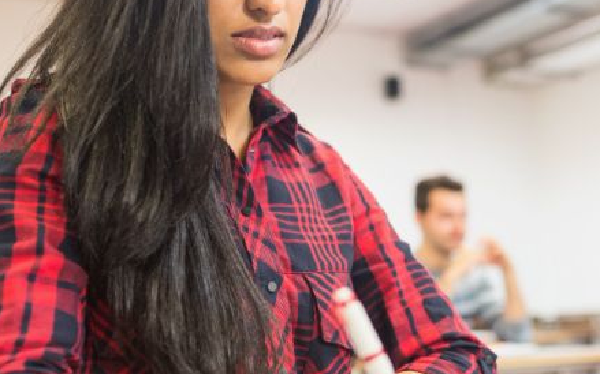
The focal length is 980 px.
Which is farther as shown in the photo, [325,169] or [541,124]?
[541,124]

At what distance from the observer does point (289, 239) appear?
1077 mm

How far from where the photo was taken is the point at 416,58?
851 centimetres

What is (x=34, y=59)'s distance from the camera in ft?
3.41

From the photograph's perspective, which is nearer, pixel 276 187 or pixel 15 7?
pixel 276 187

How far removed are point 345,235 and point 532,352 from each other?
2.50m

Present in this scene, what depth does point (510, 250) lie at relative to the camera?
9053mm

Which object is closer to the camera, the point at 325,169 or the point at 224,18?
the point at 224,18

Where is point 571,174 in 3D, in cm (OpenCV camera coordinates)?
(256, -12, 907)

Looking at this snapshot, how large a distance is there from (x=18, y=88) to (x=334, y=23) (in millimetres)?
485

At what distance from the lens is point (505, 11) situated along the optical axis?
23.3 feet

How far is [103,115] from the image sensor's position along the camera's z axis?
0.94 m

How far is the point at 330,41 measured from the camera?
27.5ft

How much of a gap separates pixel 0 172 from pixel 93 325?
0.16 m

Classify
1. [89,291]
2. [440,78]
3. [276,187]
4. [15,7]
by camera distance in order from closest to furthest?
[89,291], [276,187], [15,7], [440,78]

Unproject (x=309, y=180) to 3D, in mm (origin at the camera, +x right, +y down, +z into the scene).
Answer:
(12, -7, 1174)

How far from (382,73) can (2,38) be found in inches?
122

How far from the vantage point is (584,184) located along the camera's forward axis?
8.93m

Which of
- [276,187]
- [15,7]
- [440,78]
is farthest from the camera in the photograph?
[440,78]

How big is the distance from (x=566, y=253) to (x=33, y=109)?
8.61 metres

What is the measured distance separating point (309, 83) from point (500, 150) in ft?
7.00

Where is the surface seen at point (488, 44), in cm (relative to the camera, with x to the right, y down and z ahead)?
(154, -117, 795)

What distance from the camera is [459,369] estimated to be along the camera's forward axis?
1.06 metres
